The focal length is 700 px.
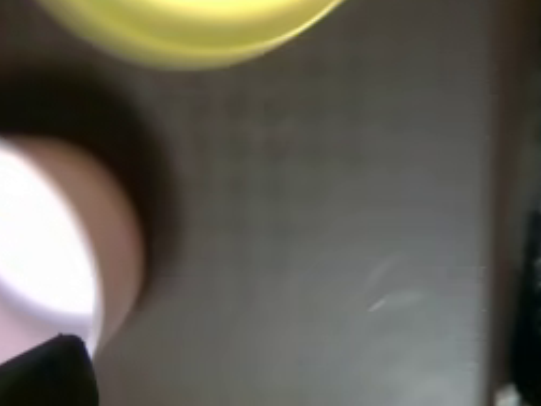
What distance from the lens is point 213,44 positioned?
287 mm

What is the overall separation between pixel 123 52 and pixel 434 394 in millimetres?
199

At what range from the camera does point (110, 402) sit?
37.7 cm

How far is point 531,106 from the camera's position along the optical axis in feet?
0.805

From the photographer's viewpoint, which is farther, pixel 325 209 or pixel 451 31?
pixel 325 209

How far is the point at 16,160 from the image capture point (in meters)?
0.304

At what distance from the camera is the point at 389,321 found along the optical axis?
0.976ft

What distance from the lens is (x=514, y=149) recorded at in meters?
0.252

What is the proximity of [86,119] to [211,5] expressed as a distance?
0.084m

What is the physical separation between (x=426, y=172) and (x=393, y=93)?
34 mm

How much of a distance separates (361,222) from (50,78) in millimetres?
157

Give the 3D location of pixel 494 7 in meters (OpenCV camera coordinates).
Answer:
(0.082, -0.072, 0.243)

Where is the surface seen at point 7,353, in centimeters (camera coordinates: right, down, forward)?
(-11.8, 6.9, 36.5)

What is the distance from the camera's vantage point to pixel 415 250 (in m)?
0.284

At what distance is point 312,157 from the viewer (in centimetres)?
29.4

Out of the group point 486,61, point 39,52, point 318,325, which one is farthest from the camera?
point 39,52

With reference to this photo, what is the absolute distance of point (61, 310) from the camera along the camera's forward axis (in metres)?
0.372

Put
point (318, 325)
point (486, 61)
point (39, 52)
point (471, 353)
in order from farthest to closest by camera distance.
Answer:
1. point (39, 52)
2. point (318, 325)
3. point (471, 353)
4. point (486, 61)

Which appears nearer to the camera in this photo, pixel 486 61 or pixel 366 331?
pixel 486 61

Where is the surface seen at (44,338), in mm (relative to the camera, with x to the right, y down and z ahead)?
(-106, 65, 377)

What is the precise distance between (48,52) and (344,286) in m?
0.169

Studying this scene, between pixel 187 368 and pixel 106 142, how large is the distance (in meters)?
0.112

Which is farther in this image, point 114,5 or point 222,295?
point 222,295
